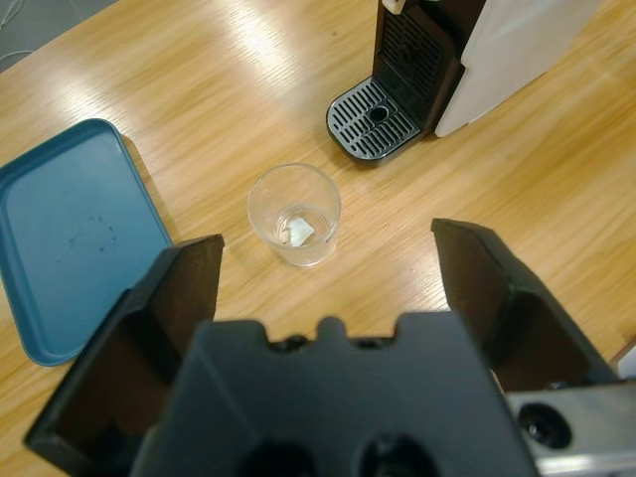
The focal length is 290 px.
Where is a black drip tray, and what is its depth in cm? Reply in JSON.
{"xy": [368, 123], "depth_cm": 30.3}
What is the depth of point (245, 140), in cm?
32.9
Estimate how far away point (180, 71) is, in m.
0.351
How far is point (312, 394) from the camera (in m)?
0.047
